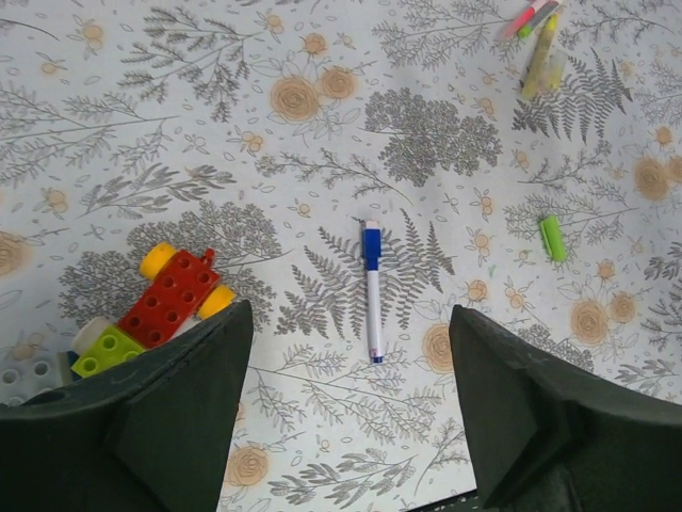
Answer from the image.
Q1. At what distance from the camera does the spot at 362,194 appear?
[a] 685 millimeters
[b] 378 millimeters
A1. b

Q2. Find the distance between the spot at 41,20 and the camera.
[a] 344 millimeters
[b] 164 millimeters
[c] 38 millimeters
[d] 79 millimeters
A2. a

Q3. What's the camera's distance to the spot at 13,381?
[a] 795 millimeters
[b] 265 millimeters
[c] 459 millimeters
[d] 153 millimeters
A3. b

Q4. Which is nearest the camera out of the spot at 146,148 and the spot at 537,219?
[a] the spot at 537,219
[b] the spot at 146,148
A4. b

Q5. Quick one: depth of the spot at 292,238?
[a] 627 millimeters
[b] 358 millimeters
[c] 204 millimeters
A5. b

